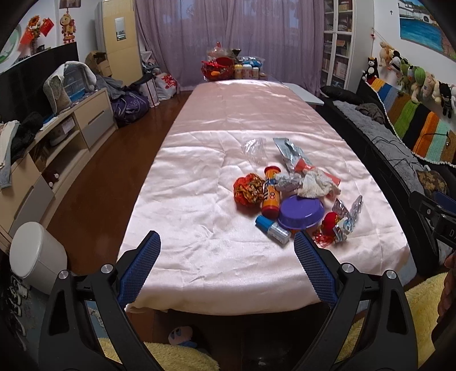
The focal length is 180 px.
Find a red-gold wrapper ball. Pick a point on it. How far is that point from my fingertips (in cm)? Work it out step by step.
Where the fingertips would meet: at (228, 229), depth ~ 13.1 cm
Red-gold wrapper ball: at (248, 189), depth ~ 26.7 cm
Ahead = object depth - fingertip depth = 26.7 - 13.1 = 13.6 cm
Right of the fingertips ~ 3.1 cm
Down from the fingertips ~ -2.7 cm
Straight-line distance = sqrt(ahead**2 + right**2 + down**2) = sqrt(13.6**2 + 3.1**2 + (-2.7)**2) = 14.2 cm
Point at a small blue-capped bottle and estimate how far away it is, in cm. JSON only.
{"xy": [273, 232], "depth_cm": 23.8}
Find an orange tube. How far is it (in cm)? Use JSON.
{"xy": [270, 193], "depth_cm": 27.0}
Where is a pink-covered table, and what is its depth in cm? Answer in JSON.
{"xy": [199, 160], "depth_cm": 37.8}
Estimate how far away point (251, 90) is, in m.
0.764
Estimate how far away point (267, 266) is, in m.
0.211
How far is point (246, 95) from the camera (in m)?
0.704
